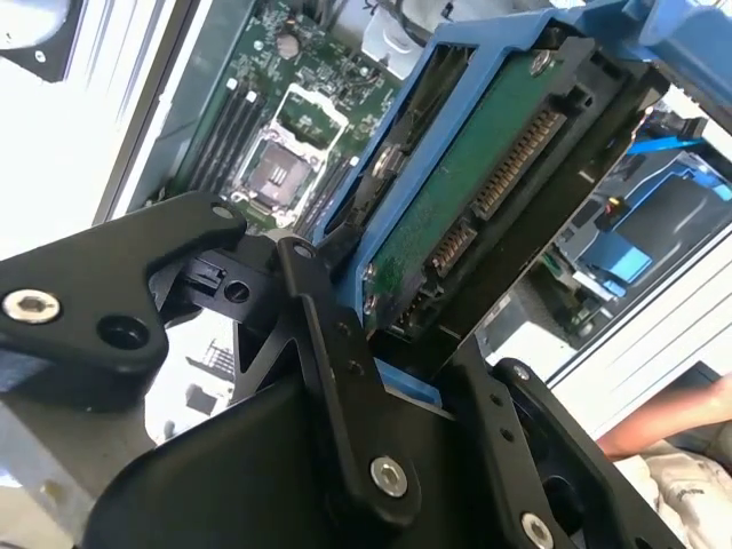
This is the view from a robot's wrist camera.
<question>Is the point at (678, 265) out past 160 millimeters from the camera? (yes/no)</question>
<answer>Yes.</answer>
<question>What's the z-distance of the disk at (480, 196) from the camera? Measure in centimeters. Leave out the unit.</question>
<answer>10.0</answer>
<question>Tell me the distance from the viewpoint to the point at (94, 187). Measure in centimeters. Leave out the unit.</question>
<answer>52.8</answer>
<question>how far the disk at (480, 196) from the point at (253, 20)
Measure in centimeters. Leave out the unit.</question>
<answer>40.8</answer>
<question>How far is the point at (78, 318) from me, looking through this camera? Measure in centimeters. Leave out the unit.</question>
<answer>6.5</answer>
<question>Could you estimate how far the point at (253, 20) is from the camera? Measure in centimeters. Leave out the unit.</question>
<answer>42.0</answer>
